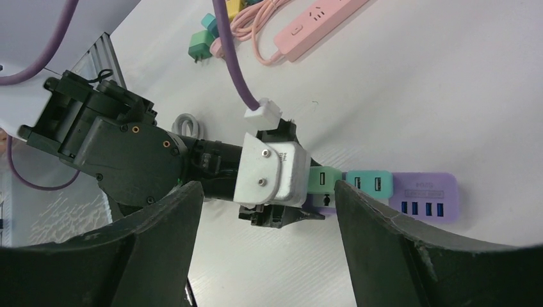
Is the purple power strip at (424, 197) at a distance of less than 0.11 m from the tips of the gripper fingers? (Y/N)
N.
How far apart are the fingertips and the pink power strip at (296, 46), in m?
0.316 m.
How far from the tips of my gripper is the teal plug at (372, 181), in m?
0.146 m.
